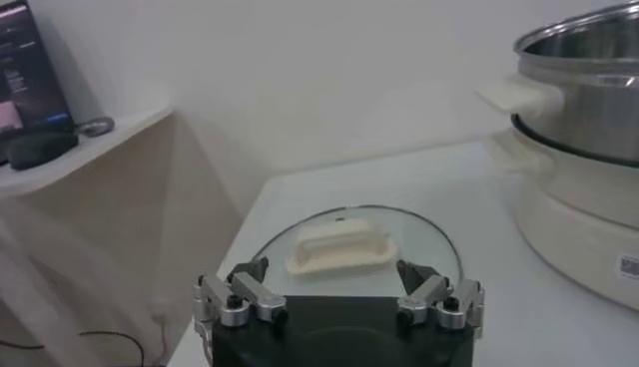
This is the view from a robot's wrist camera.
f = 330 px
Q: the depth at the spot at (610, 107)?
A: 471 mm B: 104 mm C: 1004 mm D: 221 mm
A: D: 221 mm
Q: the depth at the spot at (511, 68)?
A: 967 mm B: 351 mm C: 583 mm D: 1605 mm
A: C: 583 mm
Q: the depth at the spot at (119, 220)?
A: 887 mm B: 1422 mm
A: A: 887 mm
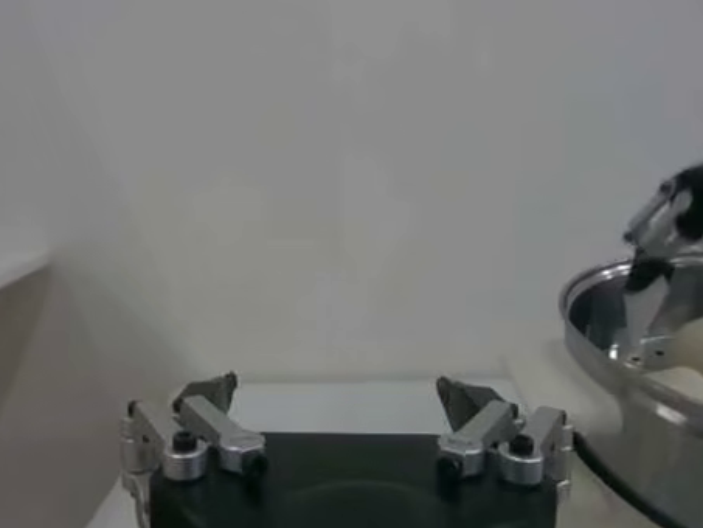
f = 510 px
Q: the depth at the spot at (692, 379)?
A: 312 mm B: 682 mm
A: A: 312 mm
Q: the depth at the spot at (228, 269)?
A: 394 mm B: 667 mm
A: B: 667 mm
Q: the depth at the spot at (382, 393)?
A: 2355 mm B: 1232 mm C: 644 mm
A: C: 644 mm
